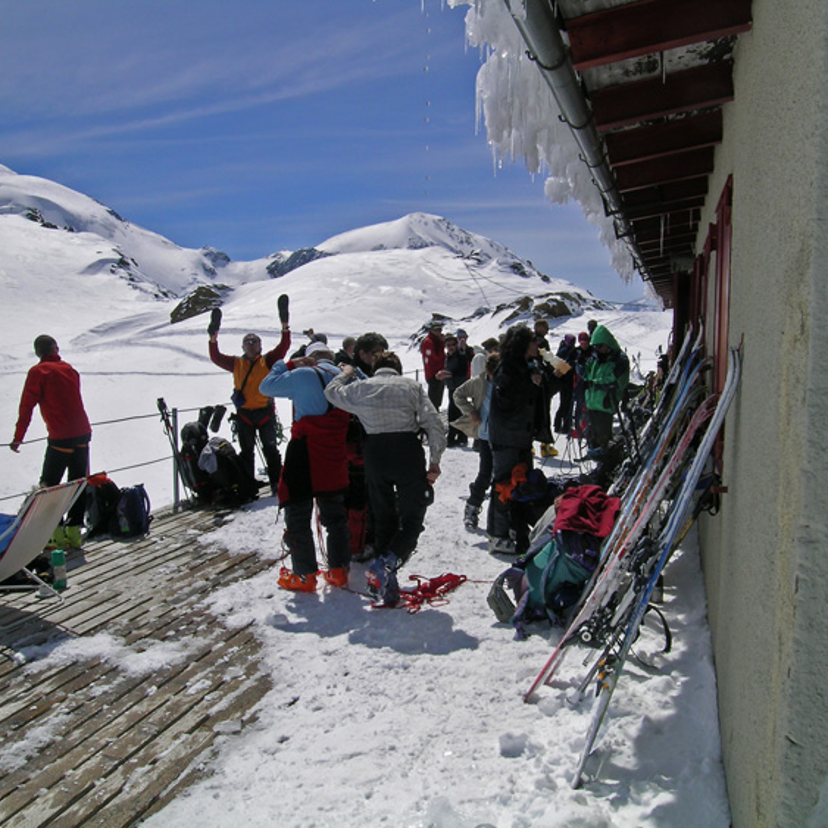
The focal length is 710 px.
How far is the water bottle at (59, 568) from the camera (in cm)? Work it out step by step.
Edge pixels: (56, 549), (61, 592)
Actual span: about 30.1 cm
Span in the image = sqrt((61 - 56)^2 + (592 - 549)^2) = 43 px
Distance from the camera = focal length * actual span / span in the image = 710 * 30.1 / 43 = 497.0 cm
